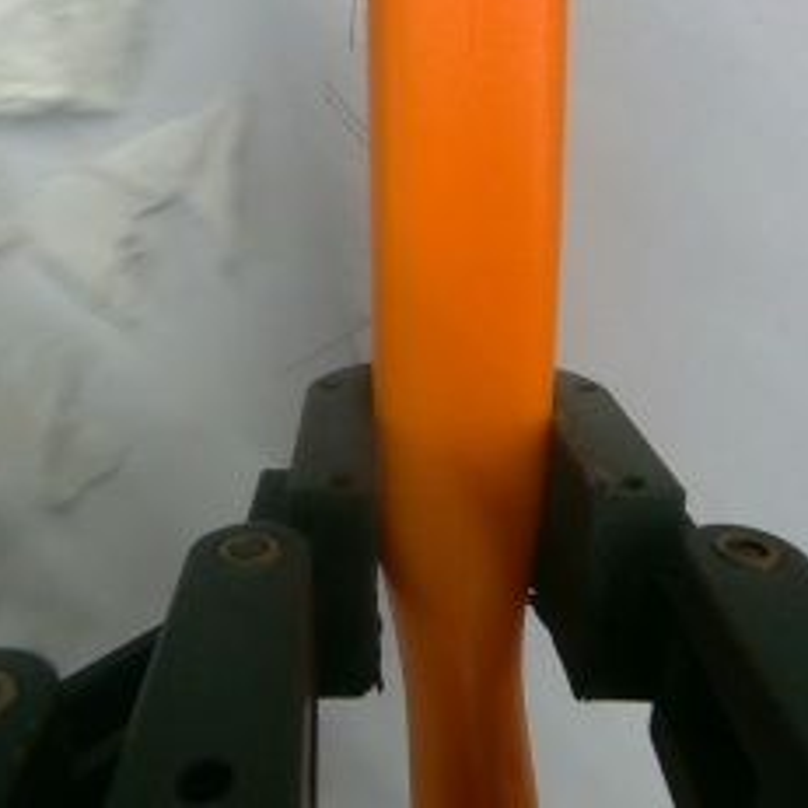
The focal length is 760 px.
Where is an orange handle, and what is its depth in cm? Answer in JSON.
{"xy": [463, 22], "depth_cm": 7.7}
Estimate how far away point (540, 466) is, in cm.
9.1
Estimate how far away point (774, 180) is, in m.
0.201
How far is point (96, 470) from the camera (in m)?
0.177
